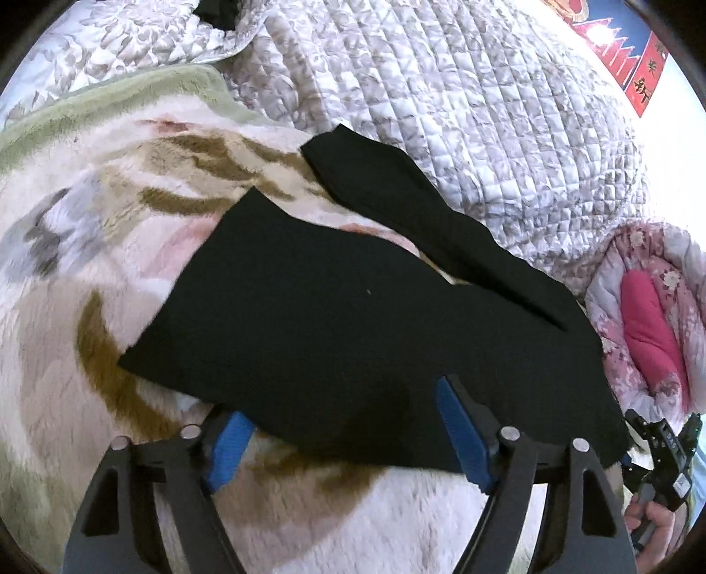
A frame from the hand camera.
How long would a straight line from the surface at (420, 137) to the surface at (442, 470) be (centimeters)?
40.5 cm
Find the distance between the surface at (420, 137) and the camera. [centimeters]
That's 33.8 cm.
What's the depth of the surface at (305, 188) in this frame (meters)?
That's 0.228 m.
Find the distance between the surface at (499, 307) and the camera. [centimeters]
Around 24.0 cm.
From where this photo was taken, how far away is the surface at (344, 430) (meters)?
That's 0.108 m.
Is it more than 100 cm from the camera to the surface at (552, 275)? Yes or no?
No
